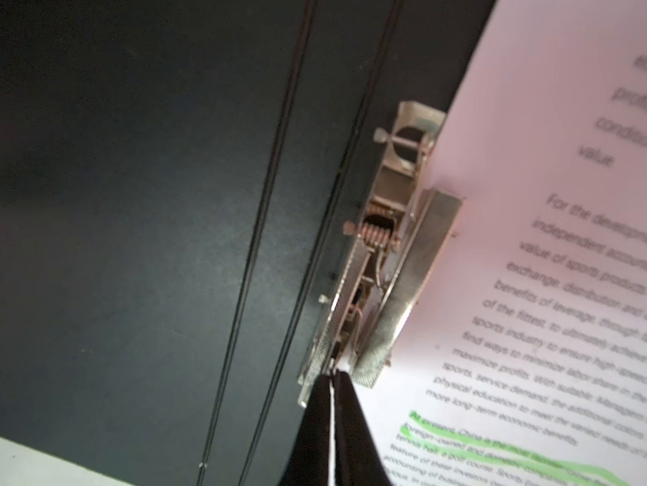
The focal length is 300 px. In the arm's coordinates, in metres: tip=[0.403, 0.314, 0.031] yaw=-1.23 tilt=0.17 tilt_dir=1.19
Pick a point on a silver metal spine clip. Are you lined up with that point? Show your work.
Silver metal spine clip: at (384, 259)
Where the gripper would land: (330, 361)
Gap right in the image ≈ 0.016 m
Gap up in the image ≈ 0.039 m
Image right, in the arm's axes = (cos(yaw), sin(yaw)) = (cos(-1.23), sin(-1.23)) = (0.334, -0.942)
Image up, in the arm's axes = (-sin(yaw), cos(yaw)) = (0.942, 0.334)
Move = gap right × image right + gap up × image up = 0.016 × (0.334, -0.942) + 0.039 × (0.942, 0.334) = (0.042, -0.002) m
Target = tip + move = (0.403, 0.314) + (0.042, -0.002) = (0.445, 0.312) m
Length of the move = √(0.042² + (-0.002)²) = 0.042 m
Lined up (within 0.02 m)? 0.042 ≥ 0.02, so no
